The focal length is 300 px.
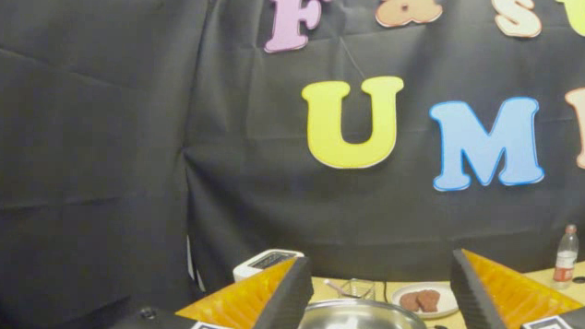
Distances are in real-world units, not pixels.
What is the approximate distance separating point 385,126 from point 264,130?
42.6cm

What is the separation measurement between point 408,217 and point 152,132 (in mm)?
934

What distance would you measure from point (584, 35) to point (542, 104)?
44.0cm

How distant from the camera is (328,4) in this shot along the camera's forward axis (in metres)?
1.02

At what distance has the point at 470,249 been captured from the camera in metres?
0.76

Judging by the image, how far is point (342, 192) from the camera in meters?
0.94

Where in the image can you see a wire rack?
(345,288)

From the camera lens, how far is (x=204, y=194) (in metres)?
1.12

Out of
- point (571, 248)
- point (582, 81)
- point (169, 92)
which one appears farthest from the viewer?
point (169, 92)

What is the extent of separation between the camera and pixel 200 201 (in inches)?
44.20

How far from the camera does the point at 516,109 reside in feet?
2.37

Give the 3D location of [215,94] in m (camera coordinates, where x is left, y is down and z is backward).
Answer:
(0.321, -0.304, -1.134)

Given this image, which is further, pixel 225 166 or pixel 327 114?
pixel 225 166

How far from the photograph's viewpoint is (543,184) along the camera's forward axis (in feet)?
2.20

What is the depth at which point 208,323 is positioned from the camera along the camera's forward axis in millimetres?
86

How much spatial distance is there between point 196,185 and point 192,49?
2.176 feet

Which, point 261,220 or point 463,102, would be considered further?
point 261,220

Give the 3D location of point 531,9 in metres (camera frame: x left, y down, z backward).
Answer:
(-0.870, -0.665, -0.692)
